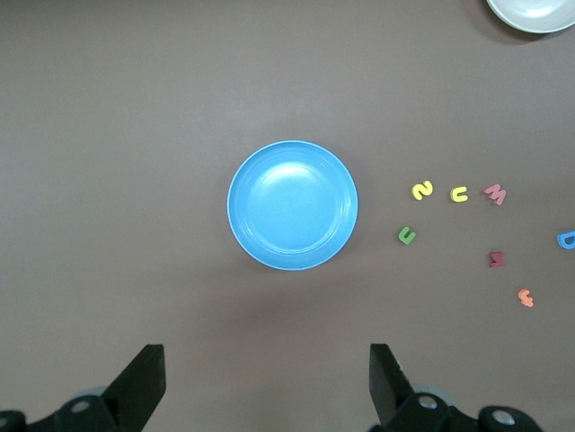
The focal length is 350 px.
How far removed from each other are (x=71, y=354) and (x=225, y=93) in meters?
0.49

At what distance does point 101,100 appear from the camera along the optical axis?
1.705 feet

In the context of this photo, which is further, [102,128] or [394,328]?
[394,328]

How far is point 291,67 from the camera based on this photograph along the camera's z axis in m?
0.53

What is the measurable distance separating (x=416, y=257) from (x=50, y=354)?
0.62m

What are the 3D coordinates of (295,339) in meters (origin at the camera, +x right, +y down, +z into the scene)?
(0.008, 0.200, 0.581)

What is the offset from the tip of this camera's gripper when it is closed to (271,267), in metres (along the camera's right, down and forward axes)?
(-0.019, 0.014, 0.394)

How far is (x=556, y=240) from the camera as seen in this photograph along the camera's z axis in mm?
582

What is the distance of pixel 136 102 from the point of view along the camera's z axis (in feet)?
1.71

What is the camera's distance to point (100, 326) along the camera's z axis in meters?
0.56

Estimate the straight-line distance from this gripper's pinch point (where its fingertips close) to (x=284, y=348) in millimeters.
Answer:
445

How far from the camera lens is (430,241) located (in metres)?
0.57

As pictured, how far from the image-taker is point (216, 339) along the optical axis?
0.57 m

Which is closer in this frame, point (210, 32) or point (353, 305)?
point (210, 32)

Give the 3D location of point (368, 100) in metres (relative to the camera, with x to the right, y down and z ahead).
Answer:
(0.122, -0.185, 0.539)

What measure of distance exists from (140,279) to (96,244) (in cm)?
8.7

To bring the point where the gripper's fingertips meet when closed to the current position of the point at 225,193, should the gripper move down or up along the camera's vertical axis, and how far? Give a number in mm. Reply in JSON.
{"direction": "up", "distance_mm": 104}

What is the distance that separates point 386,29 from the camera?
52.7 cm

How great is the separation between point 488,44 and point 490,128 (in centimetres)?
12.8

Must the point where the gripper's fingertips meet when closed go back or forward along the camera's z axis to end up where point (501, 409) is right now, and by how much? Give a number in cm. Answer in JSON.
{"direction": "back", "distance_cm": 6.7}

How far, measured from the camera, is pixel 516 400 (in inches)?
24.23

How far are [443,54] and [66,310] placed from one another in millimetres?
723

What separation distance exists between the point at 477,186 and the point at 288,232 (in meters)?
0.32

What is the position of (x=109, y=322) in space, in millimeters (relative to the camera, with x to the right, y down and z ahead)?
(-295, 167, 563)

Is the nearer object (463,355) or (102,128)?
(102,128)
